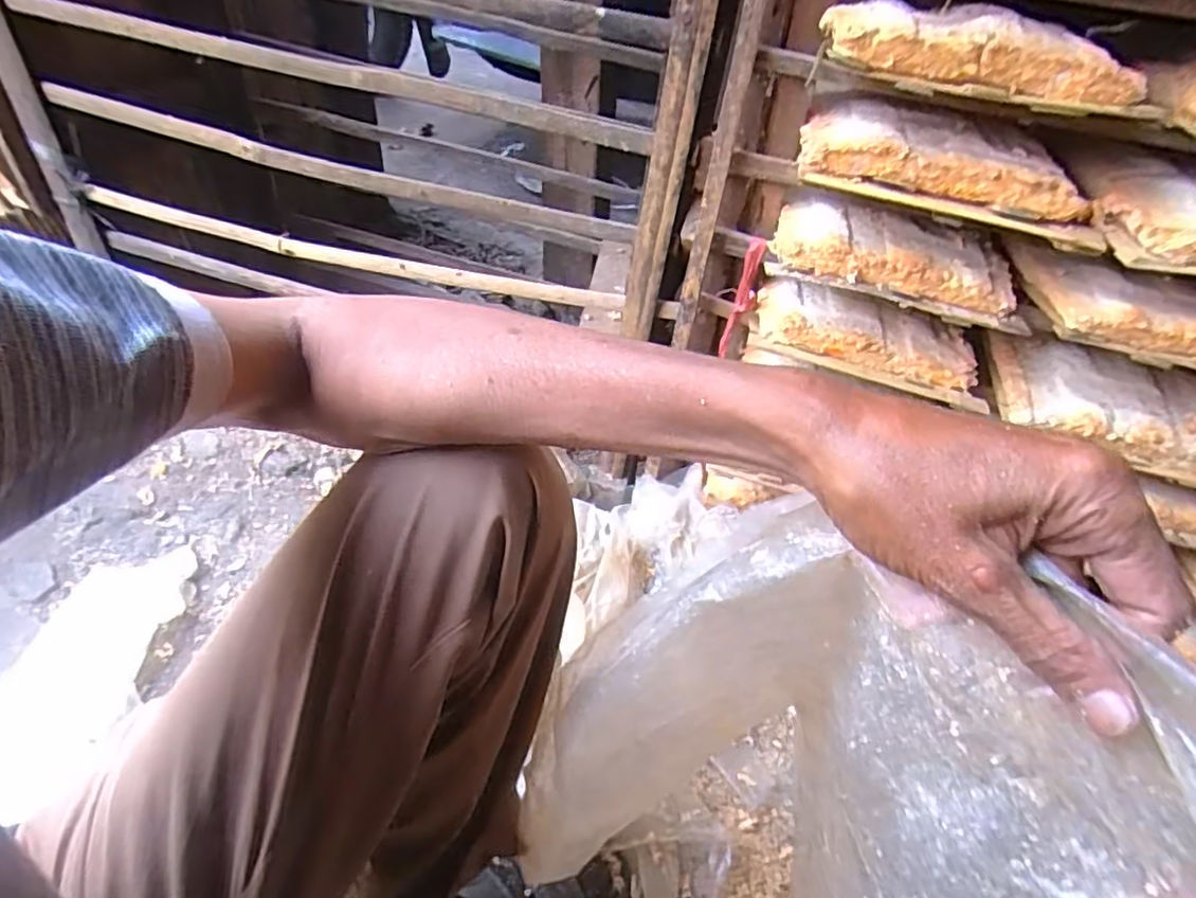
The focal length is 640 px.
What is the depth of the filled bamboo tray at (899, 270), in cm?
59.5
